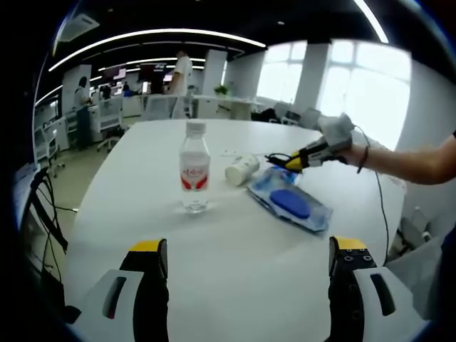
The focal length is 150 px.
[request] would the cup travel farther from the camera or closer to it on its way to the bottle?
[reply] closer
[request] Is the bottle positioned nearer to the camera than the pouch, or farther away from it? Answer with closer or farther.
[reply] closer
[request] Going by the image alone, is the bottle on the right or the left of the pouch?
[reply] left
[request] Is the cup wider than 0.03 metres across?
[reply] yes
